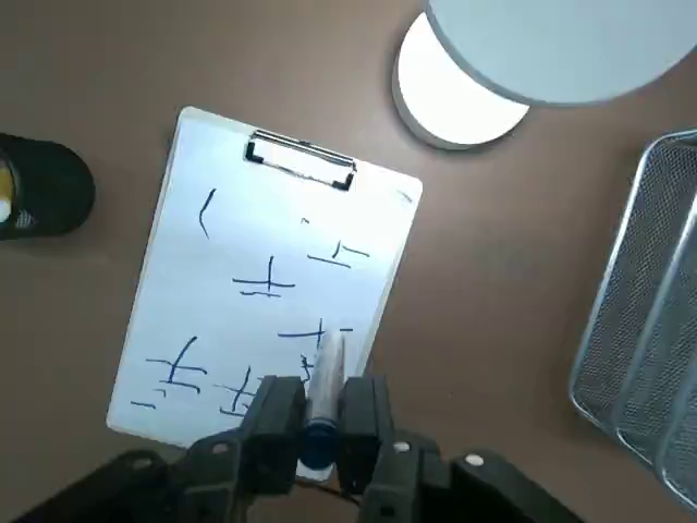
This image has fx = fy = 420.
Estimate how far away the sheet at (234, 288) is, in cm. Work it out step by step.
Physical size ≈ 22.3 cm
Opposite edges: (141, 266), (378, 323)
Apparent size = √((378 - 141)² + (323 - 266)²) = 244 px
Depth = focal length · physical size / apparent size = 420 · 22.3 / 244 = 38.4 cm
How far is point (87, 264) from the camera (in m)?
0.38
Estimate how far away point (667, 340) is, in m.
0.28
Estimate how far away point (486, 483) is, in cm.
8.9
